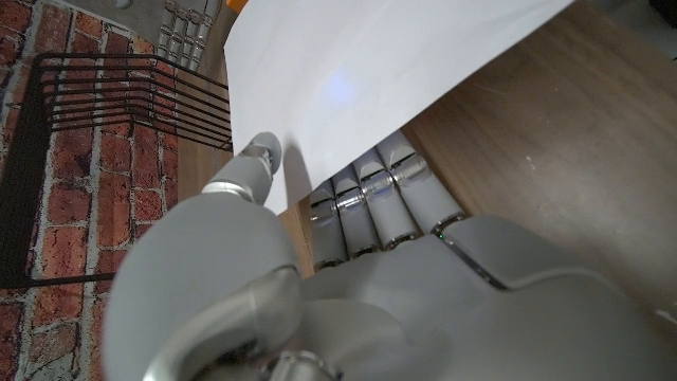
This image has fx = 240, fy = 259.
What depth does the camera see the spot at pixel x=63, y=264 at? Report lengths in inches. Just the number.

18.0

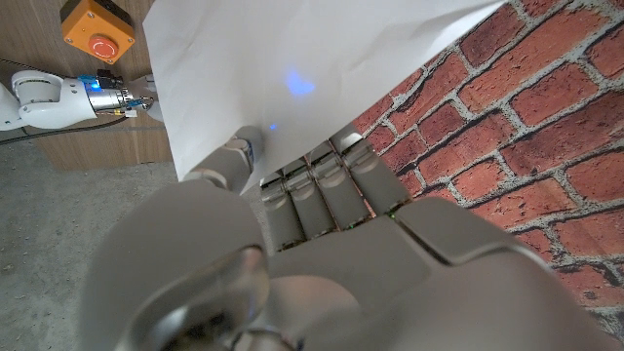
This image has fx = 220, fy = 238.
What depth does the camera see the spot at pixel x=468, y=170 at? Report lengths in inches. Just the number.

17.9

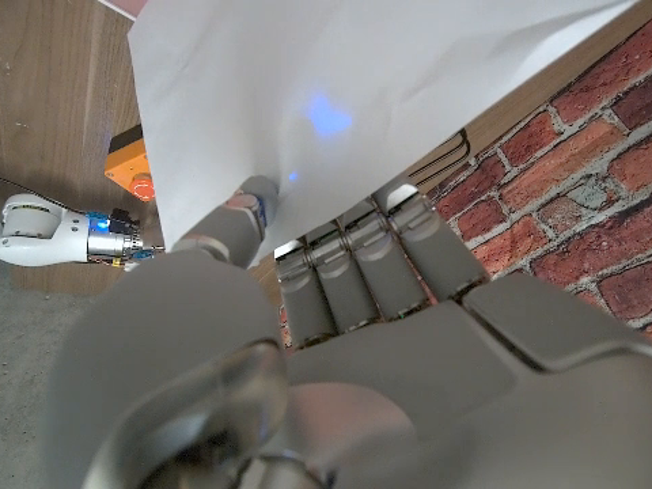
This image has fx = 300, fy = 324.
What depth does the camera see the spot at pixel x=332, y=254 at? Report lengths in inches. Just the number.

4.7

